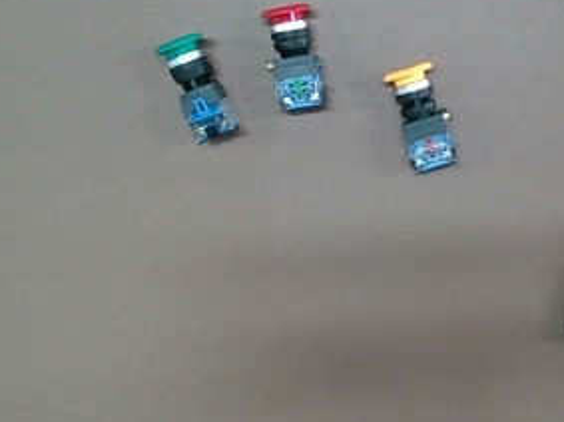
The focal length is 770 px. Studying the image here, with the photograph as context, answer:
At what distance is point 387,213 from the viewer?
0.620 m

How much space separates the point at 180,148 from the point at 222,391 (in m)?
0.207

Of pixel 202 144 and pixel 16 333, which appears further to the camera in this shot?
pixel 16 333

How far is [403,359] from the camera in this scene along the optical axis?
0.637 metres

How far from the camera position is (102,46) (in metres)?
0.632

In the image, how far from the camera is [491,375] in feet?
2.064

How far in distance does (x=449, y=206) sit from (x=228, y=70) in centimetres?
20.6

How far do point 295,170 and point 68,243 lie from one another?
0.649ft

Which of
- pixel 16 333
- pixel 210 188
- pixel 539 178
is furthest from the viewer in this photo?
pixel 16 333

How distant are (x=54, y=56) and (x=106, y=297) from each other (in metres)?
0.199

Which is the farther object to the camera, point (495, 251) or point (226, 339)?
point (226, 339)

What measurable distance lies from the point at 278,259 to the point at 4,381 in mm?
258

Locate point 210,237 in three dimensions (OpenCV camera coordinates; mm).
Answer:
(-57, 22, 644)

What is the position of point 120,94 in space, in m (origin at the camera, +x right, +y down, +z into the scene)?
(-0.126, -0.093, 0.636)

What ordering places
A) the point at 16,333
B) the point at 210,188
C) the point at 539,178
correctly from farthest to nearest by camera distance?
the point at 16,333 → the point at 210,188 → the point at 539,178

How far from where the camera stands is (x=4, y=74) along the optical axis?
0.647 m

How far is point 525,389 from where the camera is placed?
627 millimetres

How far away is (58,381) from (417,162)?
1.169 feet

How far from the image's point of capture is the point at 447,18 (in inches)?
23.21

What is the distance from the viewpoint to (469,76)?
1.948 ft

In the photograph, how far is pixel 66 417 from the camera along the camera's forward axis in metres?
0.687

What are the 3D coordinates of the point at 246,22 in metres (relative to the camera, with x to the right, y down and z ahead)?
(-0.027, -0.147, 0.613)
